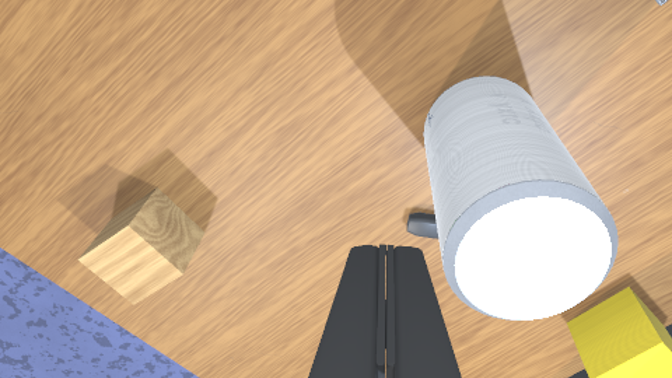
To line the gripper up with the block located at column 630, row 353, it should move 15 centimetres right and 17 centimetres down.
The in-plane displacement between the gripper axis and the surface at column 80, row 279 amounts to 21 centimetres left and 15 centimetres down.
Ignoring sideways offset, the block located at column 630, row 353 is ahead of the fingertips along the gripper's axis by 11 centimetres.
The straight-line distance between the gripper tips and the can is 6 centimetres.
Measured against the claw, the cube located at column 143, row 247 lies left.
